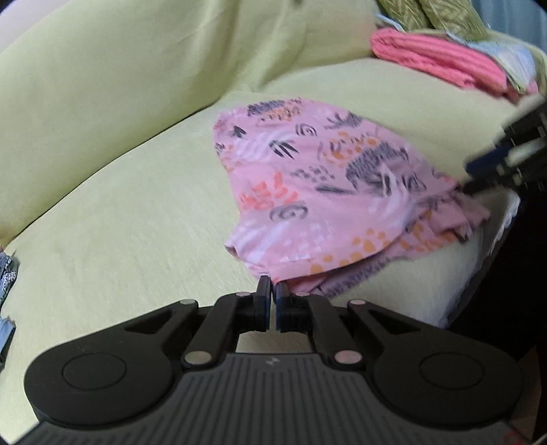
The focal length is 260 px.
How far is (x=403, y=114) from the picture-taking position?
1.121 feet

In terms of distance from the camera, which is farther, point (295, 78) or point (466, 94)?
point (295, 78)

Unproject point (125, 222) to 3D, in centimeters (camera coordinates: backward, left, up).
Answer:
(-32.0, 20.9, 0.9)

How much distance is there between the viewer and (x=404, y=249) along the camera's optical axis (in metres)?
0.179

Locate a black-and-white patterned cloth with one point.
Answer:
(7, 277)

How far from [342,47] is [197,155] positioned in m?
0.538

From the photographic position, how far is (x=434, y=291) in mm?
158

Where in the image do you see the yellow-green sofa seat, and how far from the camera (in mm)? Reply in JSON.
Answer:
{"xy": [119, 205], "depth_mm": 363}

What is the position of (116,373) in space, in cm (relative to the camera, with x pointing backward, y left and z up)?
(-4.9, 4.1, -3.8)

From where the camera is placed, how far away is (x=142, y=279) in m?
0.235

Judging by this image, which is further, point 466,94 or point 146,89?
point 146,89

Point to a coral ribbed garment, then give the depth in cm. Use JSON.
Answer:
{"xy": [437, 61], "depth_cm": 43.3}

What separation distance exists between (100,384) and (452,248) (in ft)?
0.769

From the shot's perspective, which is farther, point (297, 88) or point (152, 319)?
point (297, 88)

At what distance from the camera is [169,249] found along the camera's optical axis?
0.836 feet

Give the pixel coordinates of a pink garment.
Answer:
(307, 178)

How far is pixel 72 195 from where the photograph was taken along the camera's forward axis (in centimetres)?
47.5

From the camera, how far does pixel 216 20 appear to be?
0.445m

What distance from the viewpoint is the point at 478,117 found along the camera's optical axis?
0.995 ft

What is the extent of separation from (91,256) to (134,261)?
0.347 feet

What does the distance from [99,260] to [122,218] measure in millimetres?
76
